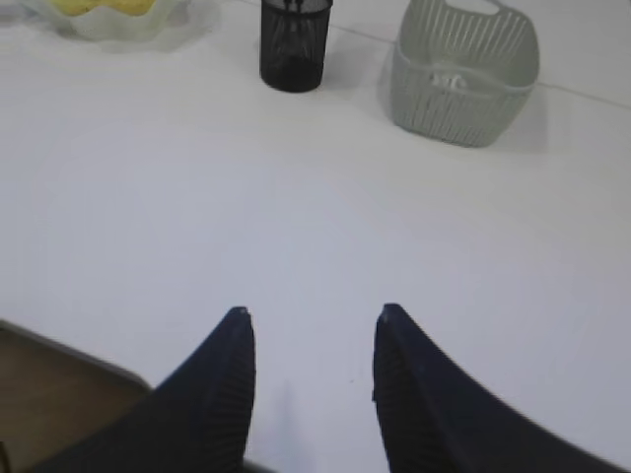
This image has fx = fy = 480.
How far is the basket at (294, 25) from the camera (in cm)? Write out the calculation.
Physical size ≈ 7.3 cm
Opposite edges: (261, 45), (324, 46)
Size in the image = √((324 − 261)² + (46 − 45)²) = 63 px
Distance from the camera = focal length × physical size / size in the image = 480 × 7.3 / 63 = 55.6 cm
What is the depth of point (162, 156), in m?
0.490
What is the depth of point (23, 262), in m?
0.393
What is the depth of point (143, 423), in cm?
7.1
